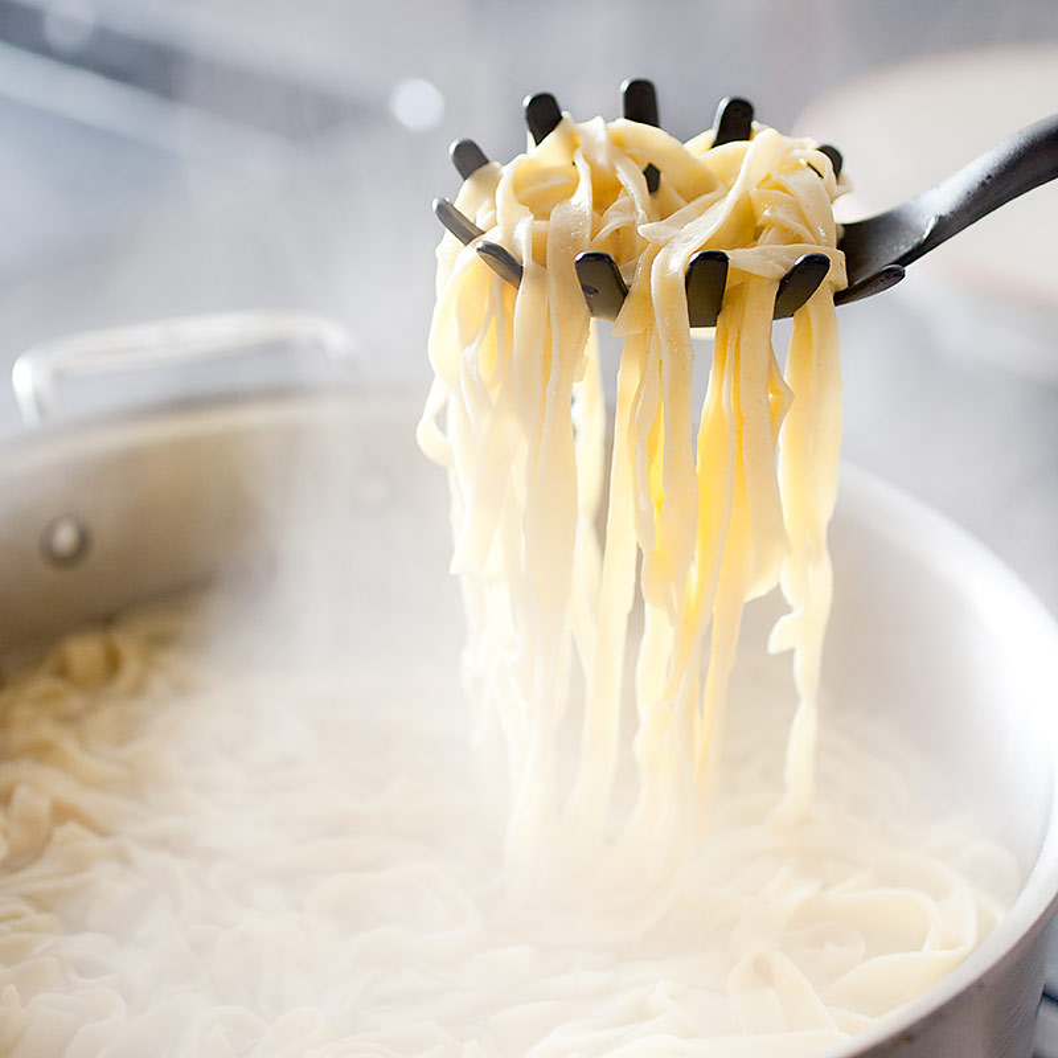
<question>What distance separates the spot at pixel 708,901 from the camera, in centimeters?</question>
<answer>46.0 centimeters.</answer>
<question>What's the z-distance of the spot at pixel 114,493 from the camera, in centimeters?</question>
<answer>55.2 centimeters.</answer>
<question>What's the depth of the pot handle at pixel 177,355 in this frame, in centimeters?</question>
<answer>53.5 centimeters.</answer>
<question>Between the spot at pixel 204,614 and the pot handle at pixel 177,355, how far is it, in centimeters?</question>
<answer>9.5 centimeters.</answer>
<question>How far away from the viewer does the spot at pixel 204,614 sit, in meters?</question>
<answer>0.587 meters.</answer>
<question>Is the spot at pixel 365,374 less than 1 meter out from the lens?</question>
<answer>Yes.</answer>
